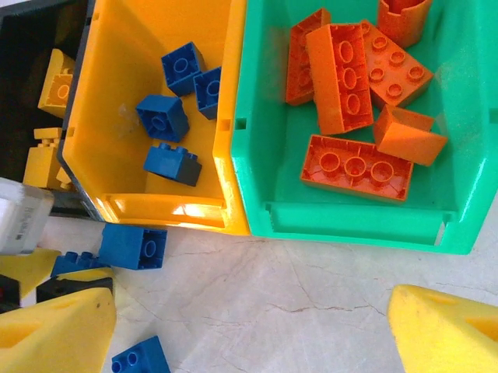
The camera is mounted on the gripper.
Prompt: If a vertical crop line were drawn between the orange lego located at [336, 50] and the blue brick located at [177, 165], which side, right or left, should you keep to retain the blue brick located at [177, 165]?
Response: left

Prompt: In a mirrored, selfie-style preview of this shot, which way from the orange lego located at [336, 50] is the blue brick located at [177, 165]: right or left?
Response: right

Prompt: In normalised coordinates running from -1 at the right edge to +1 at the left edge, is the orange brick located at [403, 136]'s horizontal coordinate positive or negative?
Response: negative

